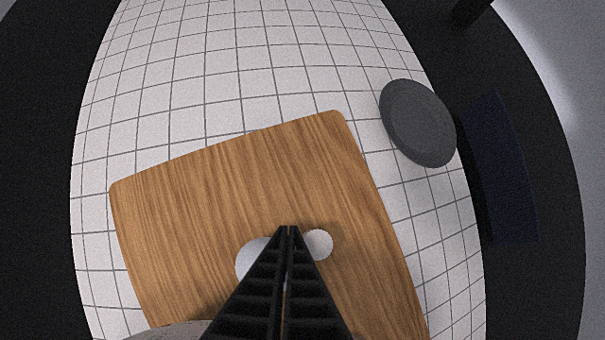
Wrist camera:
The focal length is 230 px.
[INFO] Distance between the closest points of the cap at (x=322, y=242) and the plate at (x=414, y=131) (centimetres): 14.1
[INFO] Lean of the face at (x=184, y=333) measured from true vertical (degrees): 6
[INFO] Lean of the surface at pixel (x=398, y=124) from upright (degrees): 89
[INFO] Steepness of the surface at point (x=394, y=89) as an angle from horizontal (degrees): 31
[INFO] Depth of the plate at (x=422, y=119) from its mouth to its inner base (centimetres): 1.4
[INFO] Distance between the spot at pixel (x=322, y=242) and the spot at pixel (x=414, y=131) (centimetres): 21.1
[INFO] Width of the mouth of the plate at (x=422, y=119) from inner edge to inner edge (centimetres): 14.2
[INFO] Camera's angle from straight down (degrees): 19
